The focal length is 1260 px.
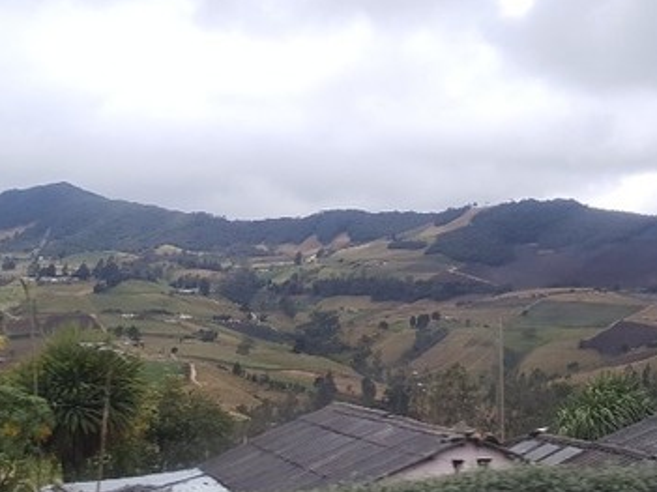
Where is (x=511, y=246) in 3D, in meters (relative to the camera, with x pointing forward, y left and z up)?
(43.10, -6.27, -0.02)

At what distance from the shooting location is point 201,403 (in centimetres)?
3061

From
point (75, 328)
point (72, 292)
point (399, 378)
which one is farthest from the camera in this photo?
point (72, 292)

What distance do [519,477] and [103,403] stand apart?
489 inches

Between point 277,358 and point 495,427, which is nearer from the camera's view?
point 495,427

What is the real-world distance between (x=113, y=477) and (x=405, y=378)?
602 inches

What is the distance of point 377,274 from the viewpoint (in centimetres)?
5561

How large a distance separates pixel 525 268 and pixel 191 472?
17281 mm

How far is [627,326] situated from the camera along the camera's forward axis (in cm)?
4241

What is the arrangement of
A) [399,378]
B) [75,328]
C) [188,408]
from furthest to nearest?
[399,378], [188,408], [75,328]

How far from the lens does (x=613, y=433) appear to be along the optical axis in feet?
78.9

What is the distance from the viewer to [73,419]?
22.2m

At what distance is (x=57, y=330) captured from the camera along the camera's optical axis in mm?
23048

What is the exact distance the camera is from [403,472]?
17717mm

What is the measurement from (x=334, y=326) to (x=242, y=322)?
6.51m

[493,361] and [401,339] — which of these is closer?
[493,361]

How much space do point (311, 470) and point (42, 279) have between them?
35259 millimetres

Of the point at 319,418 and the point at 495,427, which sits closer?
the point at 319,418

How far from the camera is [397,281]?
51.7 meters

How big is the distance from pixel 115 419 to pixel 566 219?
22.6 m

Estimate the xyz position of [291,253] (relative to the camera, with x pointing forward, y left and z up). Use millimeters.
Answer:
(75011, 2234, -481)

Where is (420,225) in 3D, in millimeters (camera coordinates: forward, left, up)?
(63965, -4650, 1013)
